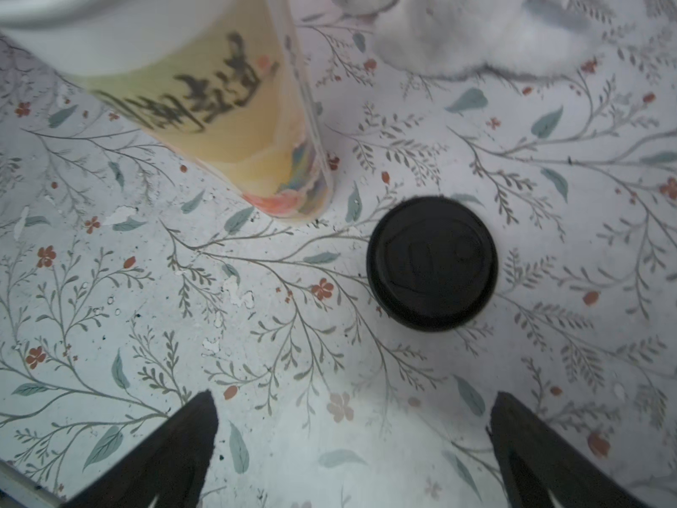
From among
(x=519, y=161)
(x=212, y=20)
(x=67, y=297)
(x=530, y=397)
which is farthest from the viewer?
(x=67, y=297)

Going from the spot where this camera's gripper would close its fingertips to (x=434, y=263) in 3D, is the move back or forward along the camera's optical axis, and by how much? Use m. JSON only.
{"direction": "forward", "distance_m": 0.086}

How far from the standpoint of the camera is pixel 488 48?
17.9 cm

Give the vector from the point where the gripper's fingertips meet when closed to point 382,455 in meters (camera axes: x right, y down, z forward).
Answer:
(0.022, 0.071, 0.087)

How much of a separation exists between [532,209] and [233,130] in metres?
0.200

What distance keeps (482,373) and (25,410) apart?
1.113 ft

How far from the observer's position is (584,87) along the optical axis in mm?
208

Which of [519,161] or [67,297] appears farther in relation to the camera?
[67,297]

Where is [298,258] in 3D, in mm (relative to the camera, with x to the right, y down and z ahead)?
(-30, 3, 222)

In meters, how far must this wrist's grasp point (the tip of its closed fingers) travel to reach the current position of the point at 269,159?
0.104

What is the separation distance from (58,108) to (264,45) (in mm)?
343

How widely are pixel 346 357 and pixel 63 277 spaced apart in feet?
0.818

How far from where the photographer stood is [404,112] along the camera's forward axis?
0.761ft

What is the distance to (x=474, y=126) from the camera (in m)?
0.218

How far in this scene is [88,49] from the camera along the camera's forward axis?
0.231 feet

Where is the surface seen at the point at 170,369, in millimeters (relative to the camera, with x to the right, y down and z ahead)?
(-124, 80, 221)

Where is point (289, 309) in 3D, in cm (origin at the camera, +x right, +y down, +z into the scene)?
(-3.6, 3.8, 21.5)

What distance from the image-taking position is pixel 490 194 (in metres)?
0.204

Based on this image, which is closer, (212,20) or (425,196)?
(212,20)

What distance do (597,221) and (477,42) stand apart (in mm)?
140

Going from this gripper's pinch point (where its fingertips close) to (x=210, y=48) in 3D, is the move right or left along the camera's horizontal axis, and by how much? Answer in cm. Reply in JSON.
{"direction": "left", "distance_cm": 4.2}

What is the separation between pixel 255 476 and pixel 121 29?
22.5 centimetres

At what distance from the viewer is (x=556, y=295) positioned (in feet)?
0.596

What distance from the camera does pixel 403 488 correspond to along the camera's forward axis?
0.176 meters

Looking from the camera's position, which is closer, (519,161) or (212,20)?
(212,20)

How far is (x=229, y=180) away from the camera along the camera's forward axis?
0.468 ft

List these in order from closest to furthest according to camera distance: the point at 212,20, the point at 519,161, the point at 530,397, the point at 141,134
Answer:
1. the point at 212,20
2. the point at 530,397
3. the point at 519,161
4. the point at 141,134
